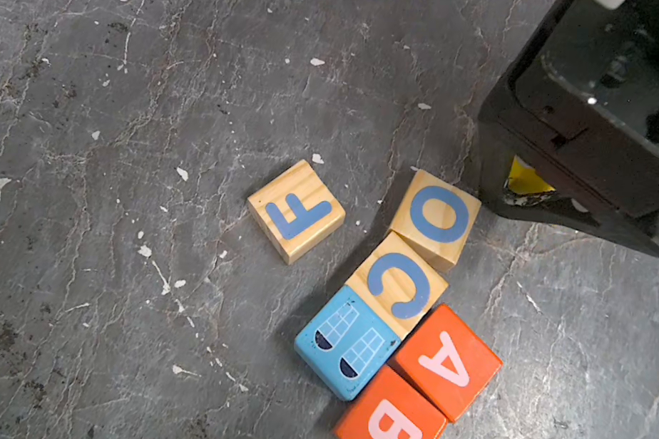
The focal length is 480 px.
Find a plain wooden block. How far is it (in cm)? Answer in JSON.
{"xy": [436, 213], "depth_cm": 19.9}
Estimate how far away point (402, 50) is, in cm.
24.4
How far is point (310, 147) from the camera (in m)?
0.223
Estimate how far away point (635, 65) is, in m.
0.117
